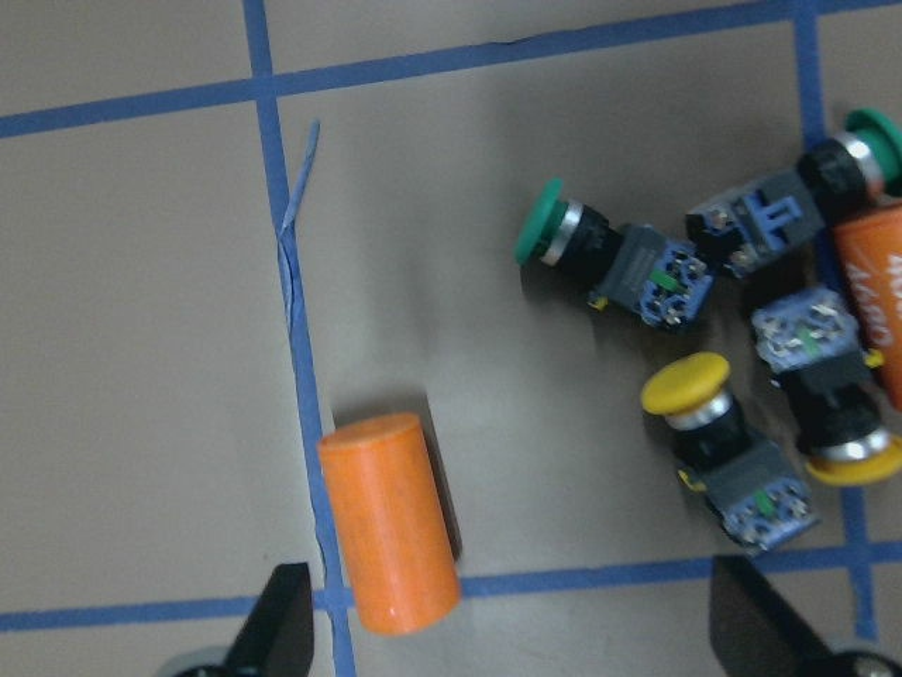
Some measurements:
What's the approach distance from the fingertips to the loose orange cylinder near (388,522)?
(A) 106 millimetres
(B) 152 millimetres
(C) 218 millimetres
(A) 106 millimetres
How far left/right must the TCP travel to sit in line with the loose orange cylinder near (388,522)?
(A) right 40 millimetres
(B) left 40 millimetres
(B) left 40 millimetres
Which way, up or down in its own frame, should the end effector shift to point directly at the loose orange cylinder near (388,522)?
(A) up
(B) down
(B) down
